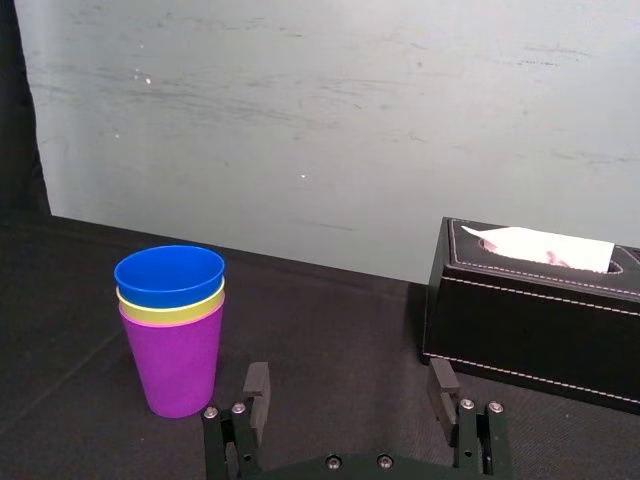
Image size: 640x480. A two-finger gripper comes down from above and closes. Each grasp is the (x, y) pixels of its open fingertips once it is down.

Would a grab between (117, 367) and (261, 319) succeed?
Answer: No

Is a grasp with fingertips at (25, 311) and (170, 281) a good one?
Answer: No

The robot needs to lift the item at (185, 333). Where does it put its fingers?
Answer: [[100, 316], [240, 300]]

